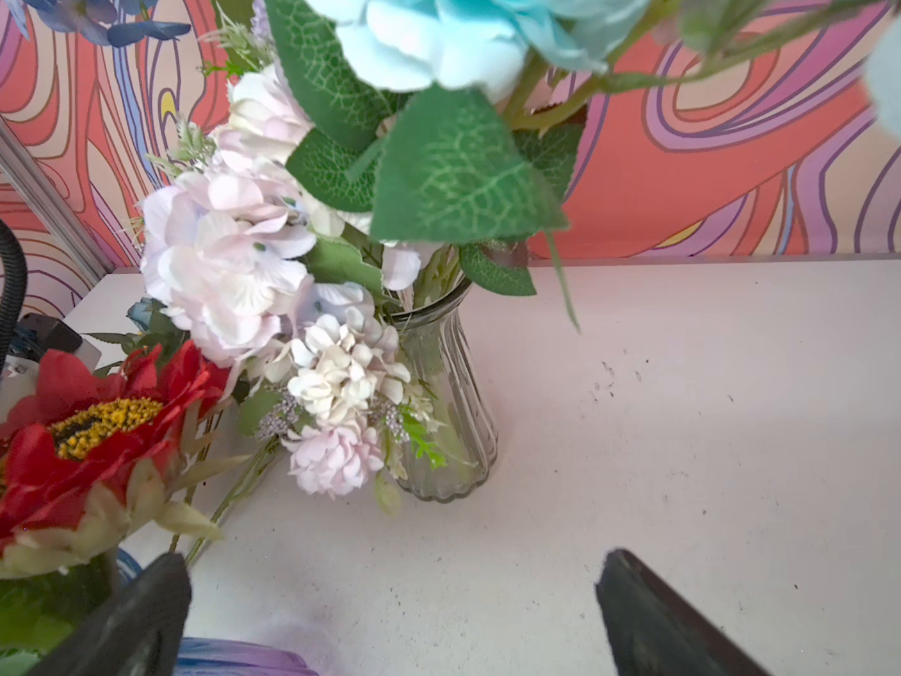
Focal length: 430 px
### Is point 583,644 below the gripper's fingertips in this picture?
yes

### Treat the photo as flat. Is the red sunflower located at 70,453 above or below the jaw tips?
above

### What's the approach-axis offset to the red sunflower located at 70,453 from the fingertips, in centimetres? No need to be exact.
4

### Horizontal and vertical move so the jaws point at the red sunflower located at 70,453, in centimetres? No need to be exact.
left 9 / up 0

